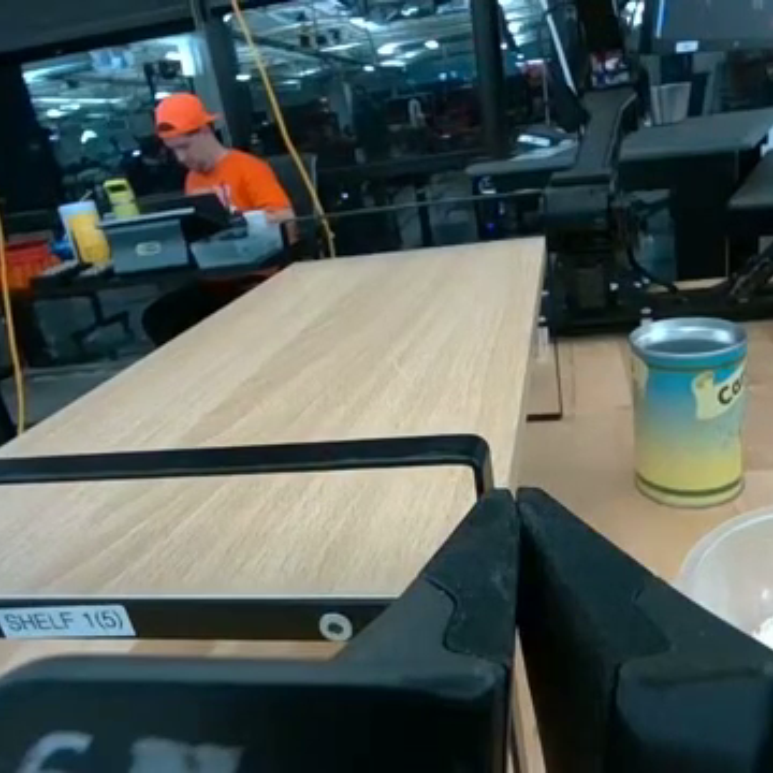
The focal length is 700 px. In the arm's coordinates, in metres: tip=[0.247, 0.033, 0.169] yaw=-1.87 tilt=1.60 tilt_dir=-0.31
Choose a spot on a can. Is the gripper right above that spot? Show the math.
Can: pixel (688, 357)
Going straight down, the gripper lands at: (525, 693)
Gap right in the picture ≈ 0.120 m
Gap up in the picture ≈ 0.276 m
Picture right, in the arm's axes = (cos(yaw), sin(yaw)) = (cos(-1.87), sin(-1.87)) = (-0.295, -0.956)
Picture up, in the arm's axes = (-sin(yaw), cos(yaw)) = (0.956, -0.295)
Move = gap right × picture right + gap up × picture up = 0.120 × (-0.295, -0.956) + 0.276 × (0.956, -0.295) = (0.228, -0.196) m
Goal = tip + move = (0.247, 0.033) + (0.228, -0.196) = (0.475, -0.163) m
Distance to move = √(0.228² + (-0.196)²) = 0.301 m
Lined up (within 0.02 m)? 0.301 ≥ 0.02, so no
